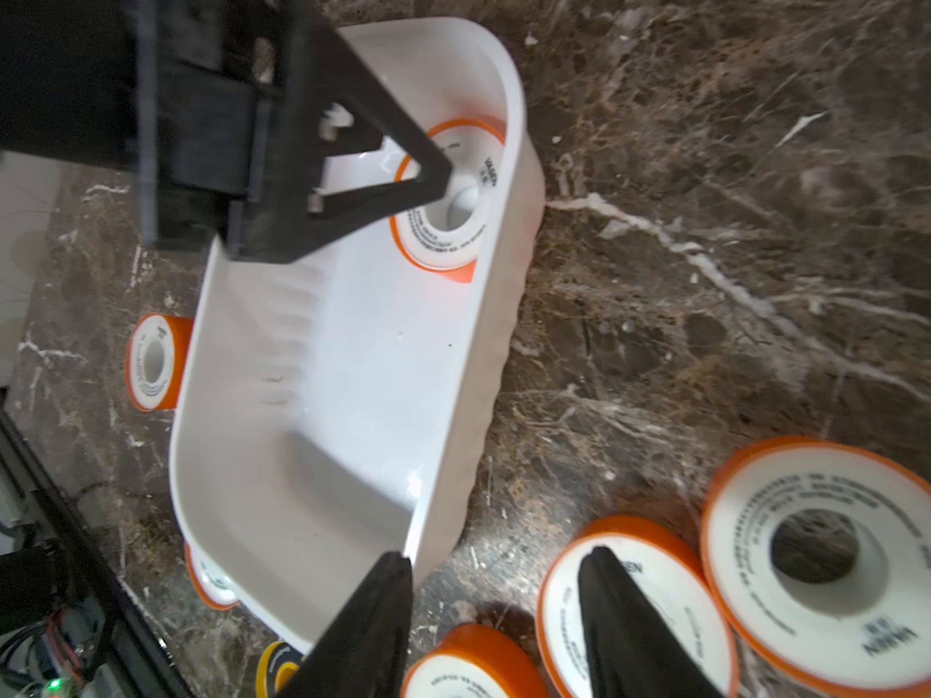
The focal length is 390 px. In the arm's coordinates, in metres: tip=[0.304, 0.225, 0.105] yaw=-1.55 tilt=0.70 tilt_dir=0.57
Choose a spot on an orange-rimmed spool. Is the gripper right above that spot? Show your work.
Orange-rimmed spool: pixel (695, 622)
Going straight down, the gripper lands at: (580, 488)
Gap right in the picture ≈ 0.044 m
Gap up in the picture ≈ -0.036 m
Picture right, in the arm's axes = (cos(yaw), sin(yaw)) = (cos(-1.55), sin(-1.55)) = (0.021, -1.000)
Picture up, in the arm's axes = (-sin(yaw), cos(yaw)) = (1.000, 0.021)
Move = gap right · picture right + gap up · picture up = 0.044 · (0.021, -1.000) + (-0.036) · (1.000, 0.021) = (-0.035, -0.045) m
New position = tip + move = (0.304, 0.225) + (-0.035, -0.045) = (0.269, 0.180) m
Length of the move = √((-0.035)² + (-0.045)²) = 0.057 m
Lined up (within 0.02 m)? 0.057 ≥ 0.02, so no
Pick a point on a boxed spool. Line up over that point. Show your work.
Boxed spool: pixel (439, 248)
Going straight down, the gripper lands at: (580, 488)
Gap right in the picture ≈ -0.061 m
Gap up in the picture ≈ 0.106 m
Picture right, in the arm's axes = (cos(yaw), sin(yaw)) = (cos(-1.55), sin(-1.55)) = (0.021, -1.000)
Picture up, in the arm's axes = (-sin(yaw), cos(yaw)) = (1.000, 0.021)
Move = gap right · picture right + gap up · picture up = -0.061 · (0.021, -1.000) + 0.106 · (1.000, 0.021) = (0.105, 0.063) m
New position = tip + move = (0.304, 0.225) + (0.105, 0.063) = (0.409, 0.288) m
Length of the move = √(0.105² + 0.063²) = 0.122 m
Lined up already (within 0.02 m)? 0.122 ≥ 0.02, so no
